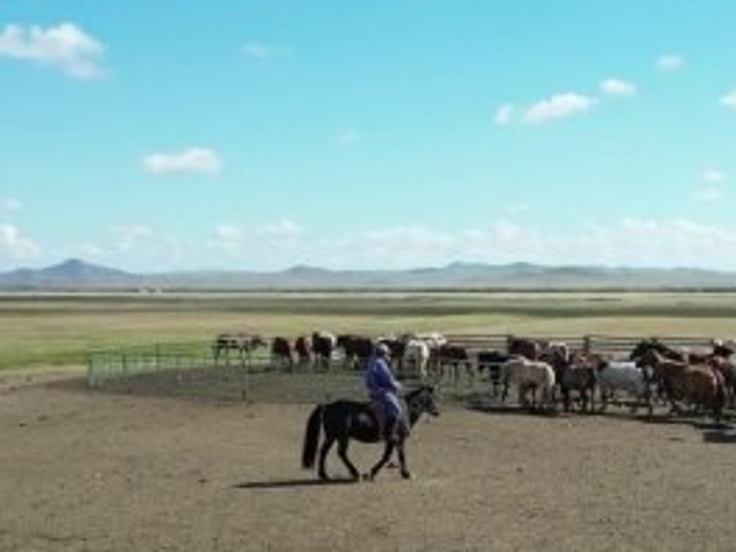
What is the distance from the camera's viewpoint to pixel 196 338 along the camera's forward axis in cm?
6208

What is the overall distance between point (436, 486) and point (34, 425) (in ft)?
37.8

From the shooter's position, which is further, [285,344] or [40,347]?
[40,347]

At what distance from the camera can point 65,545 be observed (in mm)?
13781

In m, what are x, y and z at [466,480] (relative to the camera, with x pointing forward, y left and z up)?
(17.32, -1.48, -3.06)

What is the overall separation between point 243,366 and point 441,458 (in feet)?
58.6

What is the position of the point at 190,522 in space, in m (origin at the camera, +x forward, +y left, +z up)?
(14.76, 2.17, -3.08)

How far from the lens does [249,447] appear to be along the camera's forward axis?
21251mm

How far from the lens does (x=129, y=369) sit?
126ft

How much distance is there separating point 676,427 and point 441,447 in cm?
543

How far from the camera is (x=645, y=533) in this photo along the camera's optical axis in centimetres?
1342

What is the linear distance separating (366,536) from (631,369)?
13.9 m

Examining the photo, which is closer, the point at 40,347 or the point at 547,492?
the point at 547,492

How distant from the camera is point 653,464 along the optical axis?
732 inches

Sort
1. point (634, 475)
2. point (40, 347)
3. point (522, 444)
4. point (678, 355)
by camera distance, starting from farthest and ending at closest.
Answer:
point (40, 347) > point (678, 355) > point (522, 444) > point (634, 475)

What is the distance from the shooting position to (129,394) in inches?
1213

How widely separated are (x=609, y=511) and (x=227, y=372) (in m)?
21.8

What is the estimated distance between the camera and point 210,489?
17.1m

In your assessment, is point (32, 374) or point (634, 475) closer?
point (634, 475)

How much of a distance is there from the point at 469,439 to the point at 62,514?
8.67m

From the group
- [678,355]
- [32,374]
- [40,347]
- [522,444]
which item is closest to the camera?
[522,444]

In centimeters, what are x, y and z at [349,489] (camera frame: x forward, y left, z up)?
(1667, 25, -304)

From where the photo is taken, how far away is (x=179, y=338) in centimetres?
6202
